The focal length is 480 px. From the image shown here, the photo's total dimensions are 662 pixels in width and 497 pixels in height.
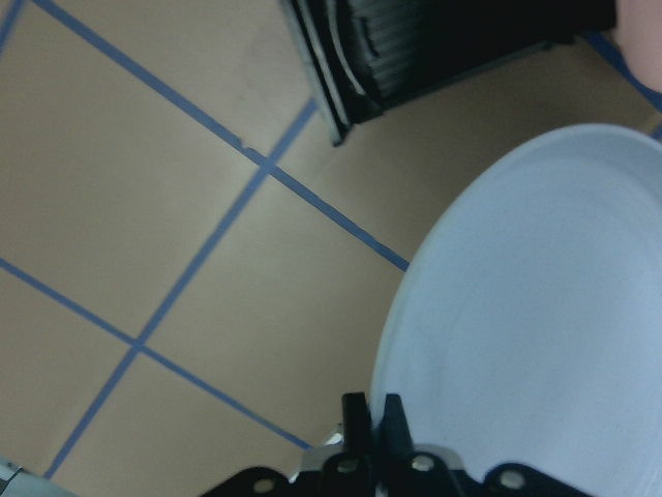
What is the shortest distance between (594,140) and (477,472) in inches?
5.44

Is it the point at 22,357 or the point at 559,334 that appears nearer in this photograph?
the point at 559,334

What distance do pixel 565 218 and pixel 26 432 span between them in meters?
0.62

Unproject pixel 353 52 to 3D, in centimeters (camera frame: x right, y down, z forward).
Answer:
(1.4, -14.2, 34.5)

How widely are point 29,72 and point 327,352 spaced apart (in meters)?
0.36

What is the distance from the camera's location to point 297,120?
0.40 metres

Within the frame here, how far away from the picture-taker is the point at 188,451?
0.55 m

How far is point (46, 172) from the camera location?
430mm

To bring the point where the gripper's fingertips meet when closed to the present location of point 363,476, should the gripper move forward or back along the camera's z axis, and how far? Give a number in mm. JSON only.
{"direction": "back", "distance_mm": 52}

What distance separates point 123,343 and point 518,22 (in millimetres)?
462

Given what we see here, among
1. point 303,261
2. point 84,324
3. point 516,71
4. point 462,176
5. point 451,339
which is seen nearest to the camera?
point 451,339

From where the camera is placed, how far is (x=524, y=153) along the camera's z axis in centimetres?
17.5

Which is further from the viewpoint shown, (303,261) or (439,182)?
(303,261)

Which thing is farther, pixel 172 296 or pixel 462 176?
pixel 172 296

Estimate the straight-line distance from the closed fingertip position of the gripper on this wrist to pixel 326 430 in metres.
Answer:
0.39

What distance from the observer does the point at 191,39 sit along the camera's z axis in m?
0.38

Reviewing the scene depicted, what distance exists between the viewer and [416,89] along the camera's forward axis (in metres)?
0.35

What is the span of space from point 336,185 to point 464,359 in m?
0.26

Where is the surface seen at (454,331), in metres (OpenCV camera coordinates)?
(0.046, 0.031, 0.183)

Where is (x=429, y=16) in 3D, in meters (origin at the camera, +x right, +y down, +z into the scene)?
(0.067, -0.163, 0.334)

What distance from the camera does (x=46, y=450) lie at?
0.57 meters

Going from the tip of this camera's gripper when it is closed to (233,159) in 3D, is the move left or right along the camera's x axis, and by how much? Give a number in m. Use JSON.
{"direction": "left", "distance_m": 0.100}

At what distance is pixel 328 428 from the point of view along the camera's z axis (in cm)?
52.6

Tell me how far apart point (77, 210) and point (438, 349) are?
1.274ft

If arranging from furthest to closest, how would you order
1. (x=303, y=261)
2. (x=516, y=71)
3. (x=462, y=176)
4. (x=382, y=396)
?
(x=303, y=261)
(x=462, y=176)
(x=516, y=71)
(x=382, y=396)

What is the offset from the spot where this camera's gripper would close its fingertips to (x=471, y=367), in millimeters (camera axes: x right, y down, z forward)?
(41, -12, 28)

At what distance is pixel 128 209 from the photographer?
44.0 cm
